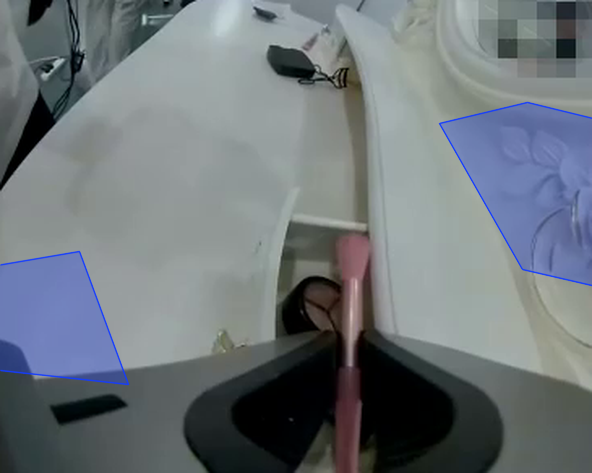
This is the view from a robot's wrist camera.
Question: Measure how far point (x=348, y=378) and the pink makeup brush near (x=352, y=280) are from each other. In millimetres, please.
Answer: 45

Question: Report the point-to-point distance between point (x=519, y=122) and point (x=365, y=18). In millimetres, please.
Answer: 482

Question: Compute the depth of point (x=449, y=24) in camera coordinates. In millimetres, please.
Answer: 222

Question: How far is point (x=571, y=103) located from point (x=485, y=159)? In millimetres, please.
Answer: 99

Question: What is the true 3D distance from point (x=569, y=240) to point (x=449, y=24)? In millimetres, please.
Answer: 327

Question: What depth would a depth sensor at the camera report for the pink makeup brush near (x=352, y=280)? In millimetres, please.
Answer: 114

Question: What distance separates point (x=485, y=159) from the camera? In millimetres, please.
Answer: 188

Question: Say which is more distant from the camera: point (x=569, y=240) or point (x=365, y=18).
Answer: point (x=365, y=18)

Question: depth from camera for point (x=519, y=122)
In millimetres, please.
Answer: 147

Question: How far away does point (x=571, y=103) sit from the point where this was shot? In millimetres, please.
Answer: 93

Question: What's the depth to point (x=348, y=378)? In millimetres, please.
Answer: 102

